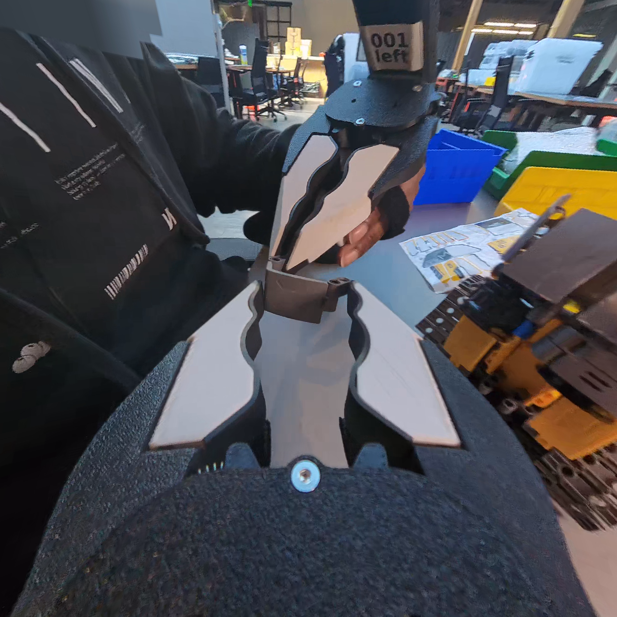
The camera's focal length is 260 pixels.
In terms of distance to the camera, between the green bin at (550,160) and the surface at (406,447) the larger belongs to the green bin at (550,160).
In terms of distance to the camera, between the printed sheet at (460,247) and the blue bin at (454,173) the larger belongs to the blue bin.
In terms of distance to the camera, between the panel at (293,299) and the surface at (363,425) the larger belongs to the panel at (293,299).
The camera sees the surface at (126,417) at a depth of 7 cm.
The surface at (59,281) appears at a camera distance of 14 cm.
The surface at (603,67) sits 434 cm from the camera.
